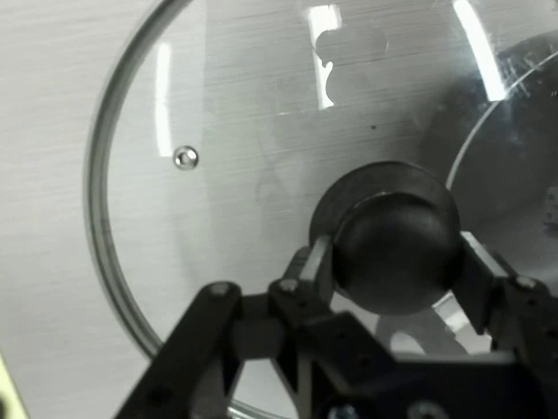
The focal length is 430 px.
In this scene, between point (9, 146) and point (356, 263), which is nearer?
point (356, 263)

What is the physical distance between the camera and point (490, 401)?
81mm

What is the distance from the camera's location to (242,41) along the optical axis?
0.364m

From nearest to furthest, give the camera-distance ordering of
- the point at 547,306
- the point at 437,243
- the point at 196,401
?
the point at 196,401 → the point at 547,306 → the point at 437,243

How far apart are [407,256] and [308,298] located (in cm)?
5.0

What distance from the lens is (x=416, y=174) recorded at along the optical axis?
0.537 feet

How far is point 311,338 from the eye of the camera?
0.095 m

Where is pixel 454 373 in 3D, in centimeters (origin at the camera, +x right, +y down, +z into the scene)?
(3.8, 3.5, 8.9)

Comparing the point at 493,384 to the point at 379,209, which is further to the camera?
the point at 379,209

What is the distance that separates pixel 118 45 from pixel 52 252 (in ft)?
0.695

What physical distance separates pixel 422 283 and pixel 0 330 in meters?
0.476

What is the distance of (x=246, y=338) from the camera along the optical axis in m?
0.100

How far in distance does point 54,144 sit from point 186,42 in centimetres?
15.5

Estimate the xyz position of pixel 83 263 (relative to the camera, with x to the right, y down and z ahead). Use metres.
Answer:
(-0.193, 0.054, 0.441)

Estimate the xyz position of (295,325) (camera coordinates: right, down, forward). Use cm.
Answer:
(0.4, 2.8, 10.4)

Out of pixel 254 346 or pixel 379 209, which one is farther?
pixel 379 209

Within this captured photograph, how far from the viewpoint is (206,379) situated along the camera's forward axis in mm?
90

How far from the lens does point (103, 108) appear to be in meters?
0.197

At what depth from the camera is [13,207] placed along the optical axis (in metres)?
0.429

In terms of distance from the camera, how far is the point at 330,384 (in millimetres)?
86

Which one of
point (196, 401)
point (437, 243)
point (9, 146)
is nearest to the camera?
point (196, 401)

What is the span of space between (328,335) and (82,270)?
407mm

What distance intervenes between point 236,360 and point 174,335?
1.7 centimetres
